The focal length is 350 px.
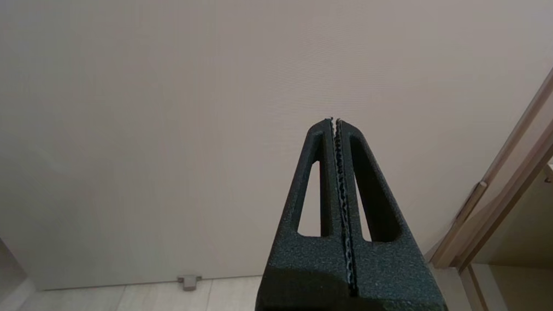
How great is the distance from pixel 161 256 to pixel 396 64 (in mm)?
581

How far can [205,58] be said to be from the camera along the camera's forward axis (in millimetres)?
458

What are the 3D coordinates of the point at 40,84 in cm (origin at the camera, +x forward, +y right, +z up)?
(45.7, -29.2, 8.9)

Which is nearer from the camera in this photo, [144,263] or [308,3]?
[308,3]

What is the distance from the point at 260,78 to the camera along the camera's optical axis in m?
0.48

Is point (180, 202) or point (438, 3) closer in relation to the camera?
point (438, 3)

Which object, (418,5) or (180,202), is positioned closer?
(418,5)

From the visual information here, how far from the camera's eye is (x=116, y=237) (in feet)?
2.26

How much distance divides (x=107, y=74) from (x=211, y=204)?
290mm

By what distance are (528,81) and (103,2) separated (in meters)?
0.60

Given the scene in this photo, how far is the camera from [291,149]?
0.58 meters

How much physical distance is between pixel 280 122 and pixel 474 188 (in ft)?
1.46

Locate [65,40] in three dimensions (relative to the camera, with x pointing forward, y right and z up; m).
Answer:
(0.424, -0.244, 0.134)

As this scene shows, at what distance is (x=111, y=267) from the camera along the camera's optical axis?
0.75 meters

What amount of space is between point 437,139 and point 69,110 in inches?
22.28

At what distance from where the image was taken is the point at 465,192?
70.4 centimetres

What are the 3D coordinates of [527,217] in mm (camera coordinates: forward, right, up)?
(696, 520, -129)

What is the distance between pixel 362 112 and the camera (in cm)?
54.2

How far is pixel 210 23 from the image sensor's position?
42.9 centimetres

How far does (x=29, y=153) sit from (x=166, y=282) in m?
0.41

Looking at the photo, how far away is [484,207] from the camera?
28.02 inches
